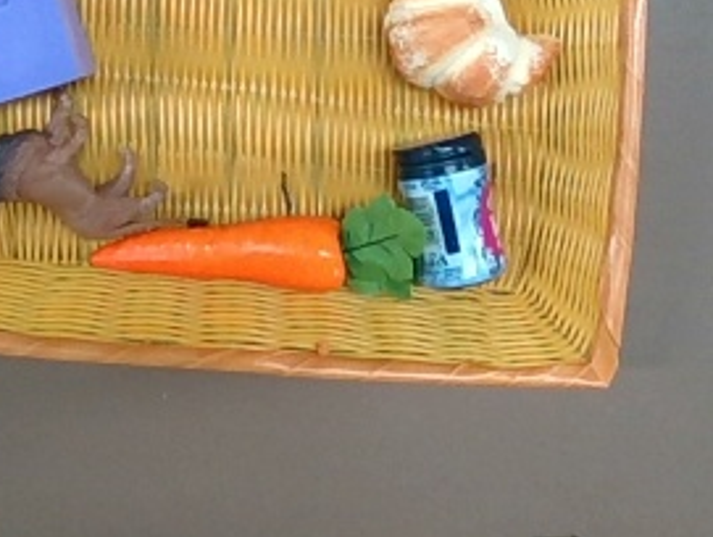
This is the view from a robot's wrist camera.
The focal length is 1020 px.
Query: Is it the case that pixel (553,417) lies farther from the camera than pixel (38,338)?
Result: Yes
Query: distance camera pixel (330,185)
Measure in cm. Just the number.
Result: 57.4
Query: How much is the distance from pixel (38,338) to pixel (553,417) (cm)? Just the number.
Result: 29.5
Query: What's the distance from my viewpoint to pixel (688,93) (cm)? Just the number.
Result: 57.4
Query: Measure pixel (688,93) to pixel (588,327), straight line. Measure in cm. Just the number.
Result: 14.6
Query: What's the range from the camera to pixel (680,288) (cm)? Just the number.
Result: 59.6
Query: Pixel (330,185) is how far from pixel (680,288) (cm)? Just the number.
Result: 20.9
